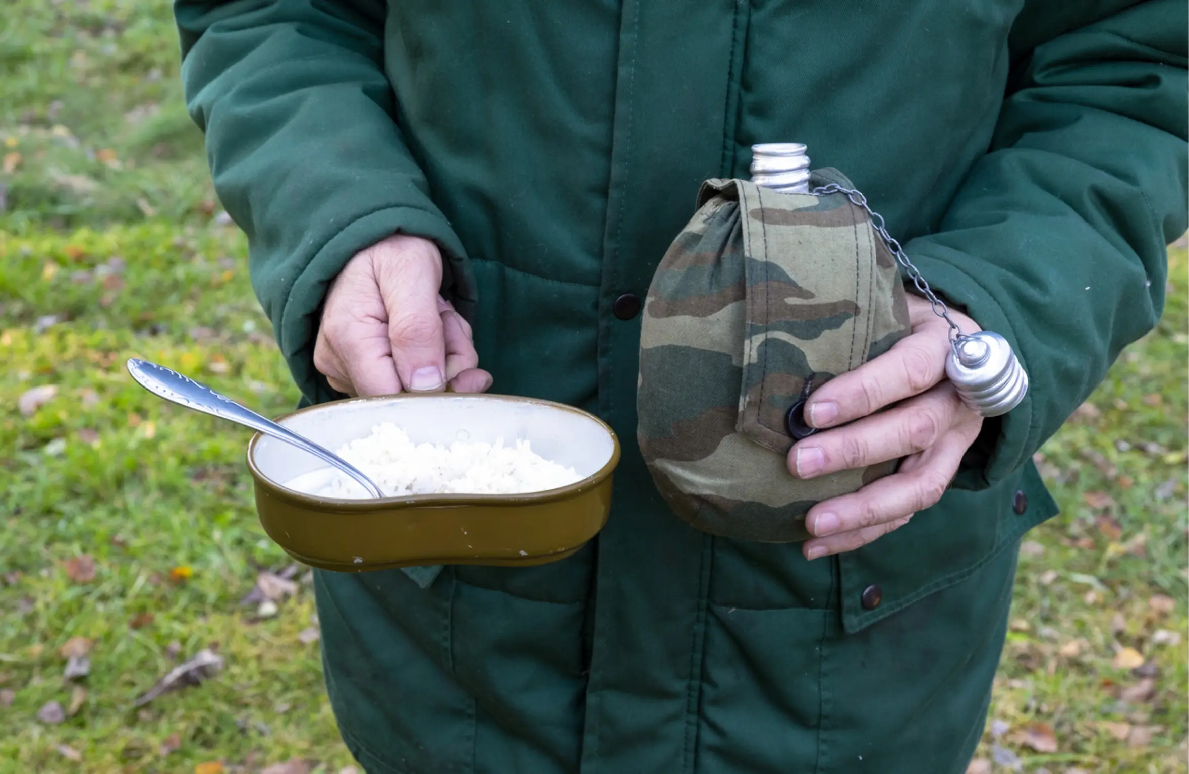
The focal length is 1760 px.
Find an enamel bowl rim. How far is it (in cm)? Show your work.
Position in the image: (435, 499)
Opposite edges: (253, 471), (617, 457)
Size in the image = sqrt((617 - 253)**2 + (471 - 457)**2) = 364 px
Physical size ~ 16.9 cm
Depth = focal length * physical size / size in the image = 1760 * 16.9 / 364 = 81.7 cm
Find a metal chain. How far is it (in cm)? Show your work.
Position in the image: (898, 256)
Opposite edges: (837, 183), (966, 337)
Size in the image = sqrt((966 - 837)**2 + (337 - 183)**2) = 201 px
Physical size ~ 9.6 cm
Depth = focal length * physical size / size in the image = 1760 * 9.6 / 201 = 84.1 cm
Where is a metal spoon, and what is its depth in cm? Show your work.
Position in the image: (233, 412)
Opposite edges: (128, 363), (383, 494)
Size in the image = sqrt((383 - 128)**2 + (494 - 363)**2) = 287 px
Physical size ~ 14.8 cm
Depth = focal length * physical size / size in the image = 1760 * 14.8 / 287 = 90.8 cm
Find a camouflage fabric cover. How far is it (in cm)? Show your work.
Position in the image: (758, 351)
Opposite edges: (705, 529), (816, 172)
Size in the image = sqrt((816 - 705)**2 + (529 - 172)**2) = 374 px
Physical size ~ 17.4 cm
Depth = focal length * physical size / size in the image = 1760 * 17.4 / 374 = 81.9 cm
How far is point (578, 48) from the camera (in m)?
0.895
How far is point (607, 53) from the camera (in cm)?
89.3
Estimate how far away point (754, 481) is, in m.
0.832
